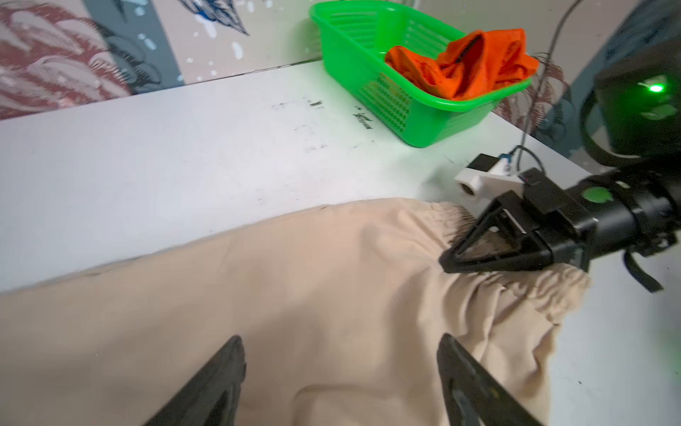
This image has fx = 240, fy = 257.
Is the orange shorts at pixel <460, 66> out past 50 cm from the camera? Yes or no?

No.

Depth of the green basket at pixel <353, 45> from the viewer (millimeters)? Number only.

375

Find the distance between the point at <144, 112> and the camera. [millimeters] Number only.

364

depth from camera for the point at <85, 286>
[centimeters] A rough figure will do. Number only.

20

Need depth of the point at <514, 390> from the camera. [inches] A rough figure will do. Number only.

7

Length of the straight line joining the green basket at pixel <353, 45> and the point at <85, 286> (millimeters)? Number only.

420

